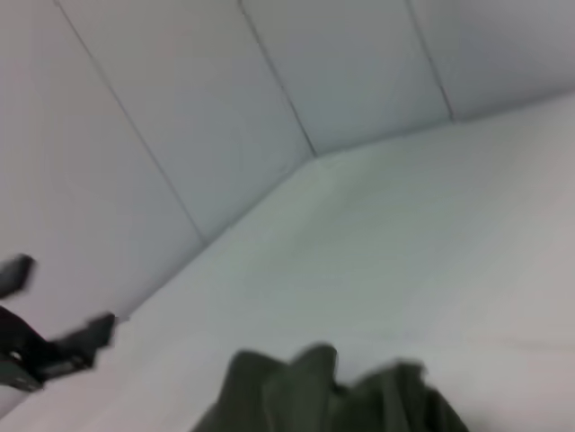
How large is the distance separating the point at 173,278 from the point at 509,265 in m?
0.667

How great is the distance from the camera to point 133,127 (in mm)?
1023

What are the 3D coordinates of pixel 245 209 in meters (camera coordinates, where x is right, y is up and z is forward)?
(-0.103, 0.018, 1.197)

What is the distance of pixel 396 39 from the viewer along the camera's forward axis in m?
1.027

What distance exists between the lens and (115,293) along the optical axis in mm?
991

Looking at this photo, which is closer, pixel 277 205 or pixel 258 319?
pixel 258 319

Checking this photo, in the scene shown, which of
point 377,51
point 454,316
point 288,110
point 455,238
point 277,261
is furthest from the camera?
point 288,110

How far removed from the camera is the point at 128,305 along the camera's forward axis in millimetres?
1006

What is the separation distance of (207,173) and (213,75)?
0.208 meters

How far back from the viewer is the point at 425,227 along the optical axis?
2.330 ft

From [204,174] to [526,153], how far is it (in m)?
0.628

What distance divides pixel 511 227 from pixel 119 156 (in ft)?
2.281

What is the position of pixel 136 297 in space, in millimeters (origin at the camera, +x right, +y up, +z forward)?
(-291, -149, 1018)

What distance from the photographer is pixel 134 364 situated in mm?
786

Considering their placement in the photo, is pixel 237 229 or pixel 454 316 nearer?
pixel 454 316

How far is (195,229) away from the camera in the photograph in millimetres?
1110

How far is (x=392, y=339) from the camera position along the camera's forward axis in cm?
53.3

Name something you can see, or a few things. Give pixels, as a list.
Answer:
- shirt [322, 396]
